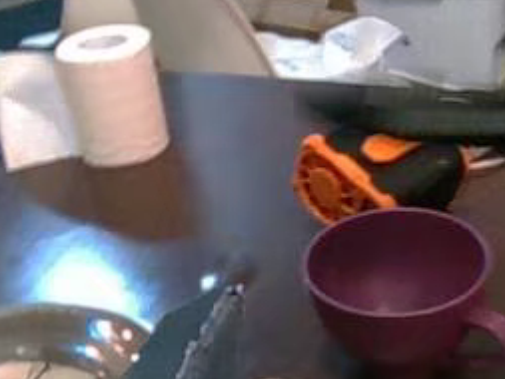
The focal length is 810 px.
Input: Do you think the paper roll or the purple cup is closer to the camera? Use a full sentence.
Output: Between the paper roll and the purple cup, the one more in the foreground is the purple cup.
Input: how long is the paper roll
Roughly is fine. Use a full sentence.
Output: The physical length of the paper roll comes to roughly 5 in.
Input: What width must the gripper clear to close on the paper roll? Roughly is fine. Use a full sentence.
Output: The real width of the paper roll is roughly 3 in.
